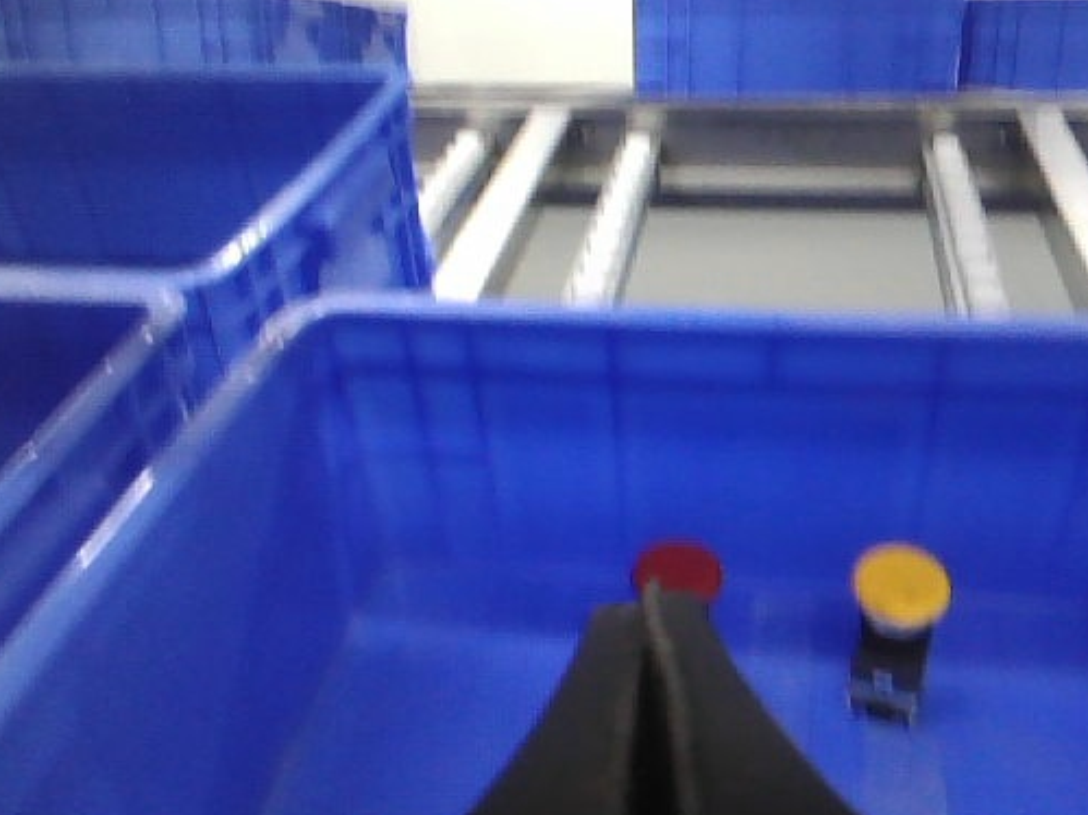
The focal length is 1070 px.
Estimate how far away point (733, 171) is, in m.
1.123
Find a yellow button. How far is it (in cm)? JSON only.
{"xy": [901, 580], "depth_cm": 43.6}
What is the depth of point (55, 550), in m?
0.389
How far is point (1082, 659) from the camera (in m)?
0.496
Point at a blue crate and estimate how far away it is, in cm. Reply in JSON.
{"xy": [862, 35], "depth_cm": 142.1}
